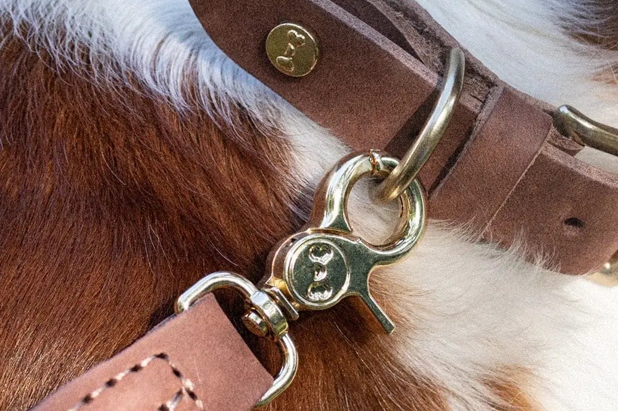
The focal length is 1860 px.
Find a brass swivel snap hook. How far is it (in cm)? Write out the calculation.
Pixel: (321, 260)
Opposite edges: (249, 329), (414, 179)
Span in pixels = sqrt((414 - 249)^2 + (329 - 179)^2) = 223 px
Physical span ≈ 3.9 cm
Depth = focal length * physical span / span in pixels = 1860 * 3.9 / 223 = 32.5 cm
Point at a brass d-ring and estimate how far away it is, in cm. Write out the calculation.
Pixel: (427, 130)
Opposite edges: (384, 202), (464, 52)
Span in pixels = sqrt((464 - 384)^2 + (202 - 52)^2) = 170 px
Physical span ≈ 3.0 cm
Depth = focal length * physical span / span in pixels = 1860 * 3.0 / 170 = 32.8 cm
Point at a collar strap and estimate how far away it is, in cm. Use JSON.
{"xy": [490, 121], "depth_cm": 32.8}
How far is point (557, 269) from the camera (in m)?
0.350
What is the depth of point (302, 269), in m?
0.322
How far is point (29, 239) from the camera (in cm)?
33.0
